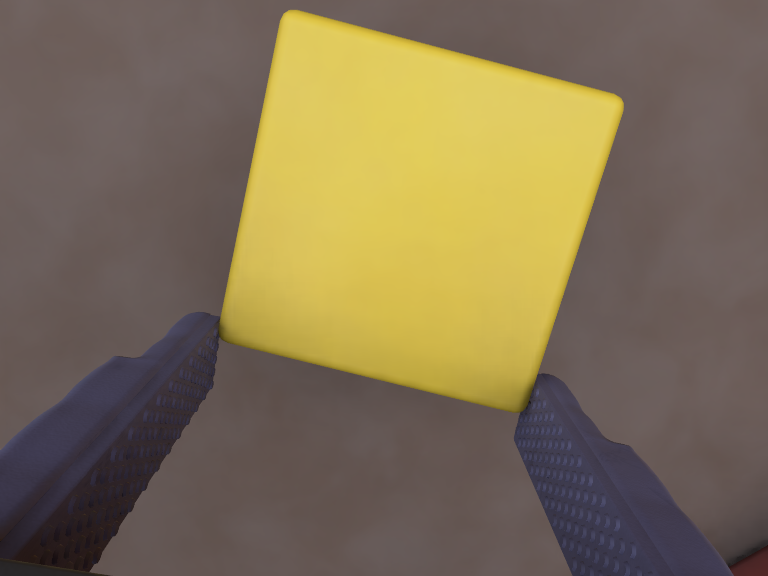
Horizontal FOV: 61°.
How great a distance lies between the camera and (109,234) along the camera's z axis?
0.289 metres

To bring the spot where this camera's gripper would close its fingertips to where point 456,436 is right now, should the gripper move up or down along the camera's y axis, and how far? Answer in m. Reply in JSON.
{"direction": "down", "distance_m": 0.043}

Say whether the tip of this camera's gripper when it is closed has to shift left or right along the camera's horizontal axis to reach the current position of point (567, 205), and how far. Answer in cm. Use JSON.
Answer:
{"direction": "right", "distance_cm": 5.6}

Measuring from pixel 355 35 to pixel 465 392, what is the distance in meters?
0.107

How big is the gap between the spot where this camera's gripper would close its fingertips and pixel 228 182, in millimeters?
126

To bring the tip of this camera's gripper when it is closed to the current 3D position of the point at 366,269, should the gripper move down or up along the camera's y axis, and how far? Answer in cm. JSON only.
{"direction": "up", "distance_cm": 3.4}

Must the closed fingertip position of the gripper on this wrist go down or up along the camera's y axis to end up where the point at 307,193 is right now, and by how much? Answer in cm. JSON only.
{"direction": "up", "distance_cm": 5.6}

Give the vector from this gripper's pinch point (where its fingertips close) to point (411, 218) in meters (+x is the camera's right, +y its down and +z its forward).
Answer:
(0.012, -0.049, -0.021)

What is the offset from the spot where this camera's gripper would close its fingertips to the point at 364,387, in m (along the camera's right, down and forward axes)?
(-0.005, 0.018, 0.101)

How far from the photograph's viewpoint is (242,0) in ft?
0.877

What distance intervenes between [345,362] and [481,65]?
93mm

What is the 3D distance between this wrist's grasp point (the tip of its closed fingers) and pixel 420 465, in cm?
12.7

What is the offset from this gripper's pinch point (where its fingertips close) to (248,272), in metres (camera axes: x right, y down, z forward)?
(-0.036, -0.034, -0.017)

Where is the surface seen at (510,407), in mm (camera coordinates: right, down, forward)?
(39, 36, 198)

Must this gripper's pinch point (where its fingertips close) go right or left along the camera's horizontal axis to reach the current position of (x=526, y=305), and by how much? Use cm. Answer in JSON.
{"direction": "right", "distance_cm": 4.6}

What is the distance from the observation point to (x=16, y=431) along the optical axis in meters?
0.310

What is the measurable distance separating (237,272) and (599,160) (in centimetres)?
10.8

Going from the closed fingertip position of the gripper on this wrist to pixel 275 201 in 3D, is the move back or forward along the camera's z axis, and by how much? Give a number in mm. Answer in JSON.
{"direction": "back", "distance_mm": 22}

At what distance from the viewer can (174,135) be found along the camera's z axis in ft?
0.917

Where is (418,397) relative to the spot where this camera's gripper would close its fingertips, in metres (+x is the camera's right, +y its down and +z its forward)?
(0.021, 0.023, 0.103)
